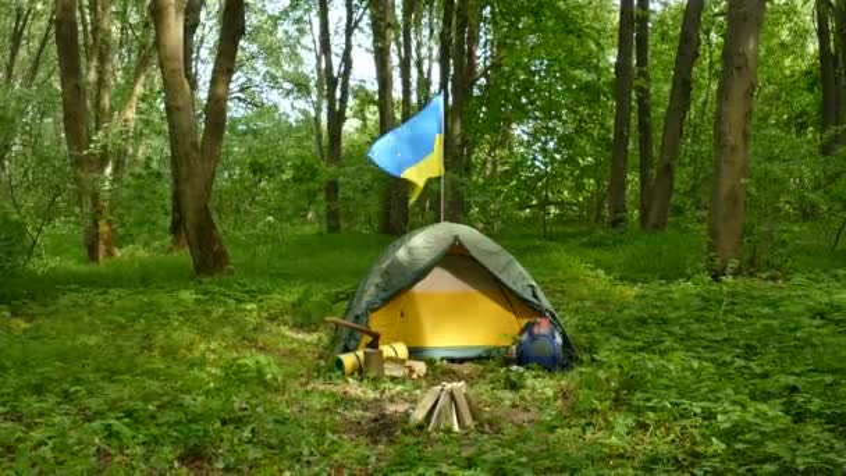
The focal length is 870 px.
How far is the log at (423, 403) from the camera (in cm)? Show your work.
Opposite edges: (438, 385), (412, 425)
Real size ≈ 36.2 cm
Size in pixels = √((438 - 412)² + (425 - 385)²) = 48 px
Depth = focal length · real size / size in pixels = 870 · 36.2 / 48 = 656.1 cm
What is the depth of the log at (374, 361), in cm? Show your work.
Opposite edges: (373, 348), (373, 378)
Real size ≈ 27.7 cm
Size in pixels = 378 - 348 = 30 px
Depth = focal length · real size / size in pixels = 870 · 27.7 / 30 = 803.3 cm
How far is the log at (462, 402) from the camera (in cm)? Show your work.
Opposite edges: (457, 382), (467, 428)
Real size ≈ 35.7 cm
Size in pixels = √((467 - 457)² + (428 - 382)²) = 47 px
Depth = focal length · real size / size in pixels = 870 · 35.7 / 47 = 660.8 cm
